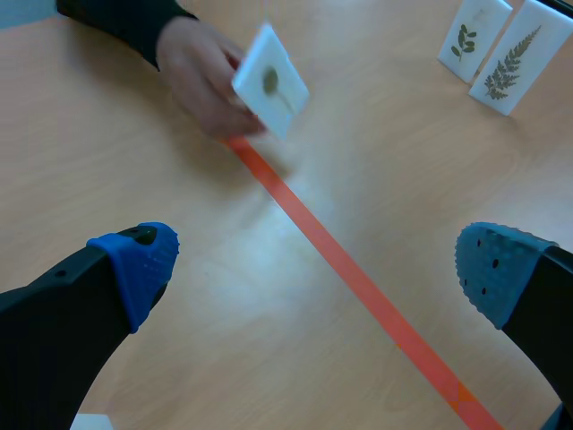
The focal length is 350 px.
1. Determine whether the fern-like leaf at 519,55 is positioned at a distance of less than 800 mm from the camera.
yep
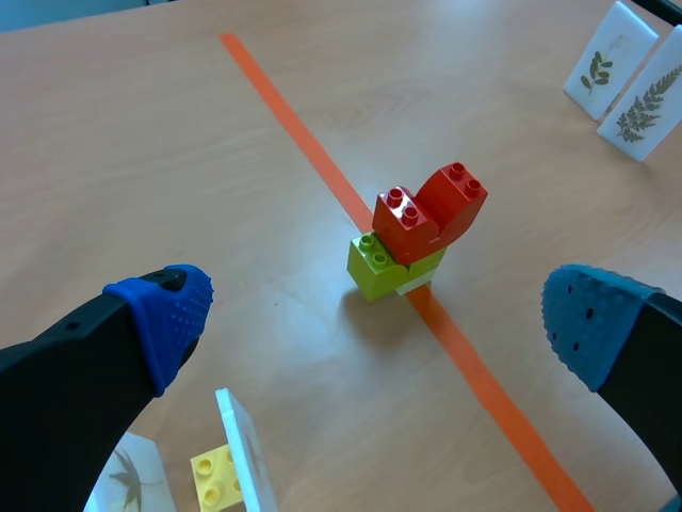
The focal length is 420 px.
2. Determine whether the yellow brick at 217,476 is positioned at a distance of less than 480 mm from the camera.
yep
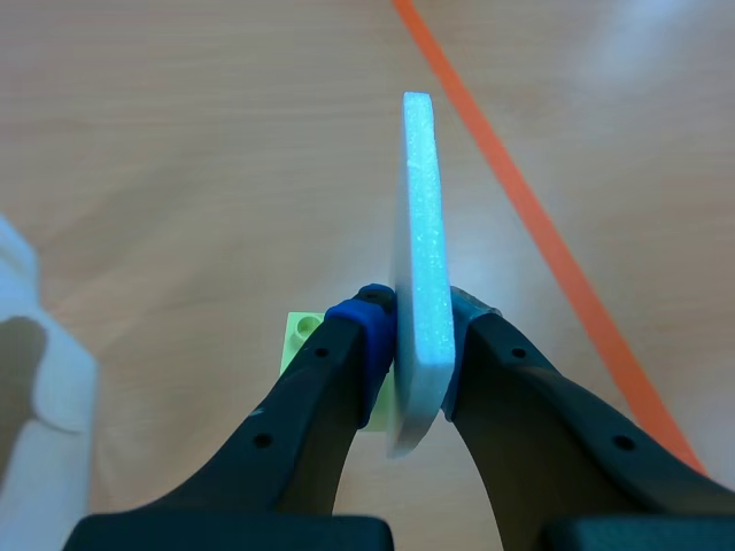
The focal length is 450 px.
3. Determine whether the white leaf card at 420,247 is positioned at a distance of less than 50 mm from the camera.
nope
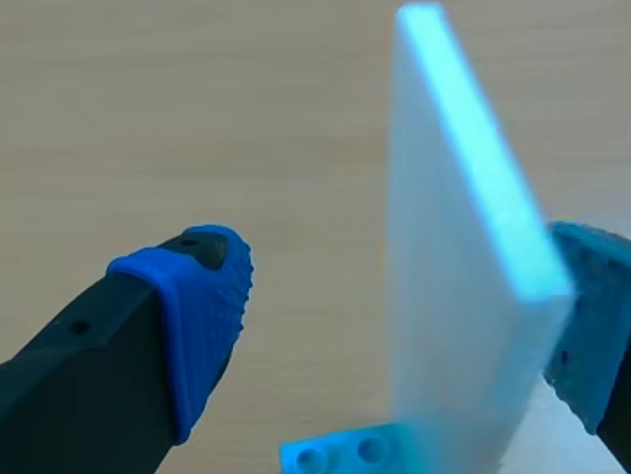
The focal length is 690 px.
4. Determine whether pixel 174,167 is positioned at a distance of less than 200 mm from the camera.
nope
